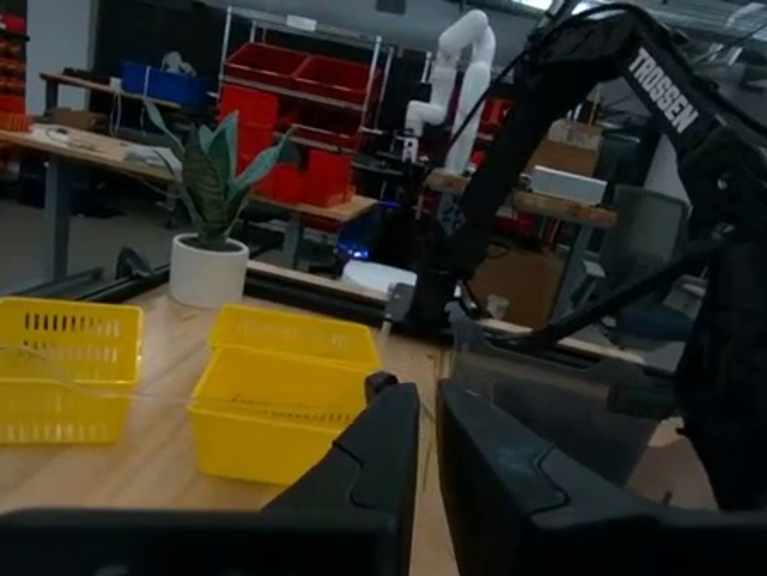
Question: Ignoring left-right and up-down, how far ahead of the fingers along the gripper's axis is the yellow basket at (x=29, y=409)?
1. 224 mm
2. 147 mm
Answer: 1

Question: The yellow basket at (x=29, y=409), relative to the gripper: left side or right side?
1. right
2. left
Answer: 2

